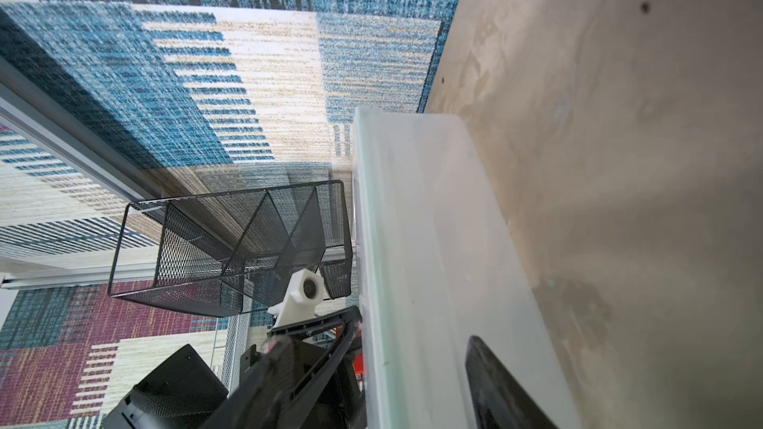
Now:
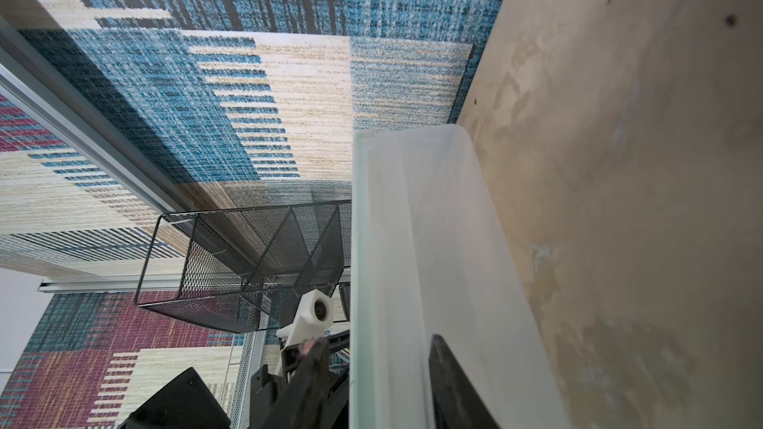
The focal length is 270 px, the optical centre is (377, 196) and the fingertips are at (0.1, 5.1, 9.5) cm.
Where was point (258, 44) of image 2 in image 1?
[219, 20]
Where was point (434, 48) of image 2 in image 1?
[403, 24]
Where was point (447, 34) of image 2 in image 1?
[415, 10]
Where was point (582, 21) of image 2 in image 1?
[532, 3]
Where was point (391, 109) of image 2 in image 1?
[363, 88]
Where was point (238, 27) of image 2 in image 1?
[195, 1]
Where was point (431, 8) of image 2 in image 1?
out of view
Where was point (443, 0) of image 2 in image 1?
out of view
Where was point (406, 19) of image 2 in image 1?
out of view
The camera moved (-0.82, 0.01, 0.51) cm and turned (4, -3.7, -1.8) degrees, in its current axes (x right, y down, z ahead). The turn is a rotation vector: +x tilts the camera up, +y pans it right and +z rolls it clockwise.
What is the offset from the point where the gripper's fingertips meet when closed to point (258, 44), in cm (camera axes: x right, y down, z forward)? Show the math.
Match in image 1: (219, 20)
Lens distortion: small
With the camera's turn undone = (219, 20) rotated by (-4, 3.7, 1.8) degrees = (252, 47)
Parallax in x = 252 − 258 = -6 px, too small to triangulate
Depth by eye ≈ 24.4 cm
Right of the camera ≈ -10.8 cm
Down from the camera ≈ -12.9 cm
Offset = (right, down, depth) − fingertips = (-10.8, -12.9, 24.4) − (0.1, 5.1, 9.5) = (-10.9, -18.0, 14.9) cm
Between the fingers? no
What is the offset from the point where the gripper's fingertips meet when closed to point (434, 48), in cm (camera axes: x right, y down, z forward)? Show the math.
Match in image 1: (403, 24)
Lens distortion: small
With the camera's turn undone = (403, 24) rotated by (-4, 3.7, 1.8) degrees = (424, 49)
Parallax in x = 424 − 434 = -10 px
Pixels from centre = 424 − 377 = 47 px
Depth = (focal length × move right − pixels from centre × move ahead) ÷ parallax = (270 × (-0.82) − 47 × 0.51) ÷ (-10) = (-221.4 − 23.97) ÷ (-10) = -245.37 ÷ (-10) = 24.5 cm
Right of the camera ≈ 5.1 cm
Down from the camera ≈ -12.6 cm
Offset = (right, down, depth) − fingertips = (5.1, -12.6, 24.5) − (0.1, 5.1, 9.5) = (5.0, -17.7, 15.0) cm
Between the fingers? no
